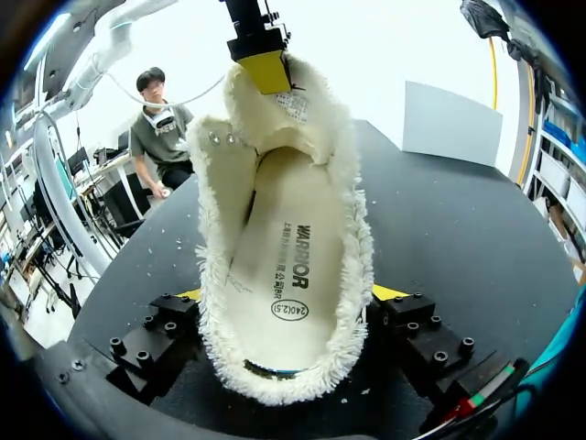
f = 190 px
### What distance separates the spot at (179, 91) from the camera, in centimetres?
96.4 cm

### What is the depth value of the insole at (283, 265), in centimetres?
10.0 cm

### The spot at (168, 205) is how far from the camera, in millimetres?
230 mm

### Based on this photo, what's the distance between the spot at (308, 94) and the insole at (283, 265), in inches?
3.9 in

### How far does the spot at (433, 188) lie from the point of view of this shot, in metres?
0.202 m

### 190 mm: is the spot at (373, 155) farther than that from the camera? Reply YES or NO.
YES

